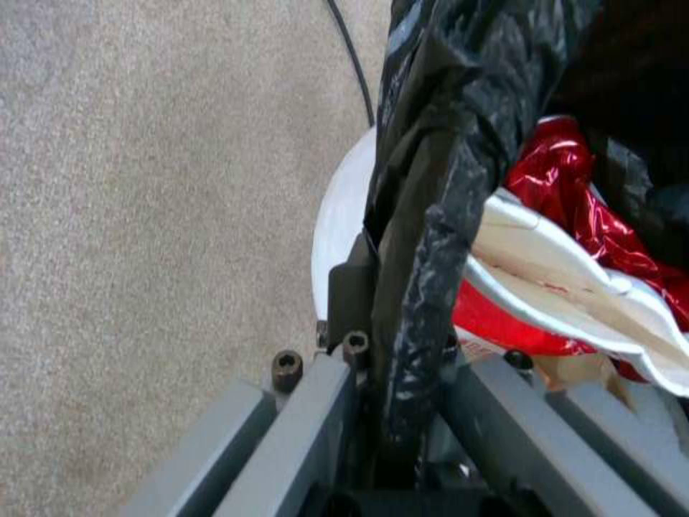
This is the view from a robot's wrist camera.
Does the surface at 309,103 lie farther from the camera than the black liner bag @ 430,215?
yes
When you look at this picture and think about how far things are from the camera, which would you say is nearer, the surface at 235,357 or the surface at 439,174?
the surface at 439,174
Between the surface at 362,290 and the surface at 209,29, which is nearer the lens?
the surface at 362,290
Please compute the straight-line distance between the black liner bag @ 430,215 and the surface at 176,131. Report lengths in mm.
328 millimeters
